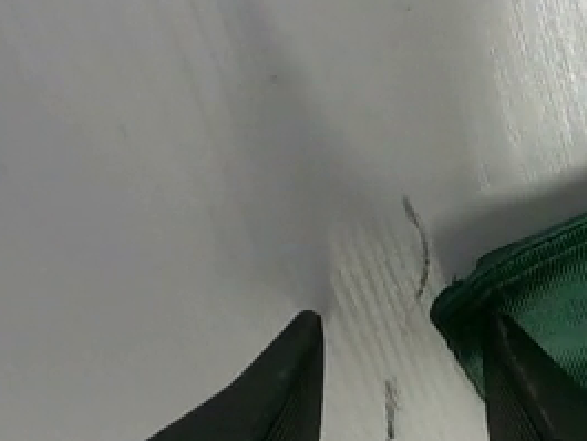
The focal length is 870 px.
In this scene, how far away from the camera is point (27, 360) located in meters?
0.17

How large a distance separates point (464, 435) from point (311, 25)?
0.09 metres

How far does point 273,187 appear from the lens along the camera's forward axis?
0.15 m

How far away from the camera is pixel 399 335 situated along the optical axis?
0.16 metres

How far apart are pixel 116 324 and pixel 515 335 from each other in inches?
2.88

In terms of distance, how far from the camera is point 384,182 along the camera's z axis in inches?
5.65

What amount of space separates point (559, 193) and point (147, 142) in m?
0.07

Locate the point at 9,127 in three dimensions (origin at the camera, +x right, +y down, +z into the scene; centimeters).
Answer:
(-4.5, -1.5, 14.6)

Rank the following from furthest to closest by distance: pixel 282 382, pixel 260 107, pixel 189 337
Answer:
pixel 189 337, pixel 260 107, pixel 282 382

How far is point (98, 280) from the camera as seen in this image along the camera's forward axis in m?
0.16

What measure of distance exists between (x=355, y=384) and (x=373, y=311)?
0.02 meters

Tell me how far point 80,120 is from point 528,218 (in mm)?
74

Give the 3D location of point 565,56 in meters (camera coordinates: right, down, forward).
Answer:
(0.042, -0.025, 0.130)

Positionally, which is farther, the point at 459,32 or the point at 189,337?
the point at 189,337

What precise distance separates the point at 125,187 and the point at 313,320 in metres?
0.04

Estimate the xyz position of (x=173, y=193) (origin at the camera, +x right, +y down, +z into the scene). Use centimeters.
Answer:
(-1.9, -0.4, 14.9)

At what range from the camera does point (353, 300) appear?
155 mm

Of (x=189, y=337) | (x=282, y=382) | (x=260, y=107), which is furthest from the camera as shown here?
(x=189, y=337)

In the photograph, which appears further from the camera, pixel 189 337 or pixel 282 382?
pixel 189 337

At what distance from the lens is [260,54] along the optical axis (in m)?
0.14

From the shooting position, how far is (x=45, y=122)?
0.476ft

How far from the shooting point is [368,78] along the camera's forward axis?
0.443ft

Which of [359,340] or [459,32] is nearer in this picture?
[459,32]
